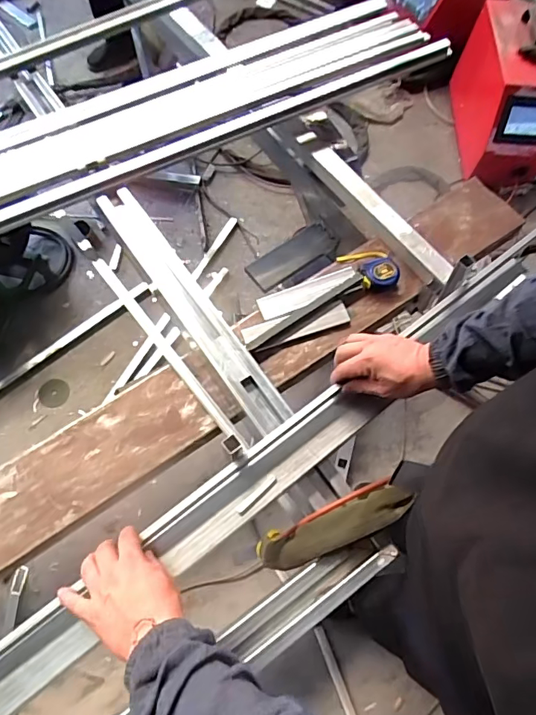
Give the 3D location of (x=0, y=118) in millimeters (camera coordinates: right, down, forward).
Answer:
(-1134, -1014, 2051)

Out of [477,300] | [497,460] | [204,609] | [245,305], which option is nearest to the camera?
[497,460]

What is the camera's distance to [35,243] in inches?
62.88

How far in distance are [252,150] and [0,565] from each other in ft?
5.204

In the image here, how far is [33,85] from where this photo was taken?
1.026 m

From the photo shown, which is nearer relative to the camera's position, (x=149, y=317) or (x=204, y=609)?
(x=149, y=317)

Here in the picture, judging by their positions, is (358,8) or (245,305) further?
(245,305)

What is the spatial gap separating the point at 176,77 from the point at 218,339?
0.597m

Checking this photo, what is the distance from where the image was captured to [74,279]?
168.6 cm

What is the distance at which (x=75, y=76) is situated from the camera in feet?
6.702

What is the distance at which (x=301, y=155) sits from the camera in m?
1.008

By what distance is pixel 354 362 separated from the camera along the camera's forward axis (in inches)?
25.08

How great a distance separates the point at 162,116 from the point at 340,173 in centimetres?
40.1

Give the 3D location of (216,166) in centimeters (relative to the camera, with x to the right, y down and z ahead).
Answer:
(-19.2, -72.0, 182.0)

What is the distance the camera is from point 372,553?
2.143 feet

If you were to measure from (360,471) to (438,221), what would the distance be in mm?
773

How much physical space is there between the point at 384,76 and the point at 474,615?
1040 mm

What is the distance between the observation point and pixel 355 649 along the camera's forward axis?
4.128 feet

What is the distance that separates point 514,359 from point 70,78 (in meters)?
2.233

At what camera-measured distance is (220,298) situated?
1.583m

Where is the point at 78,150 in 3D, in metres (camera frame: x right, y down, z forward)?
(-0.411, -0.447, 1.045)

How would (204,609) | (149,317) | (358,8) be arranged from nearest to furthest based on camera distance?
(149,317)
(358,8)
(204,609)

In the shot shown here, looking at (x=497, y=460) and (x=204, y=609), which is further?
(x=204, y=609)
